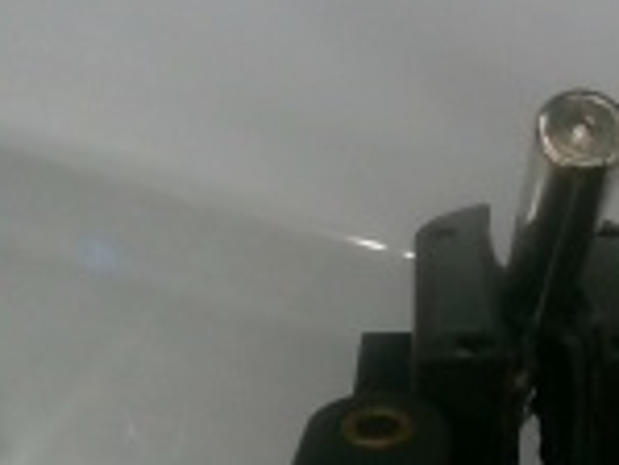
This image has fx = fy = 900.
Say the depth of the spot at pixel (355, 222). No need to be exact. 15 centimeters
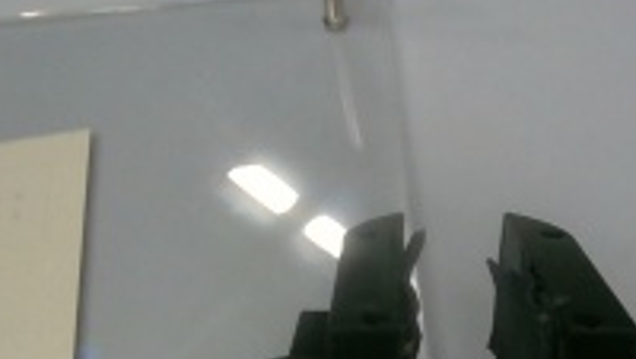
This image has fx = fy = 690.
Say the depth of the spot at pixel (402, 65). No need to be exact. 22 centimeters
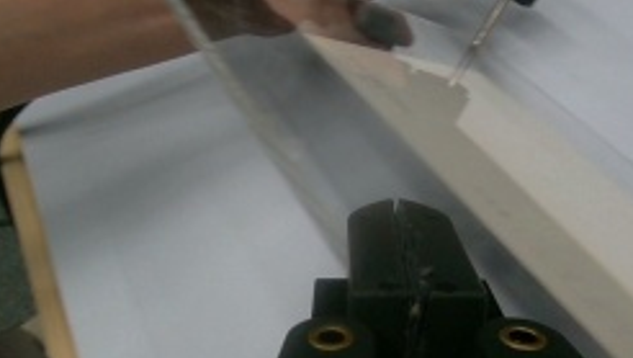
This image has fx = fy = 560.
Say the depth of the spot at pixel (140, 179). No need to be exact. 35 centimeters
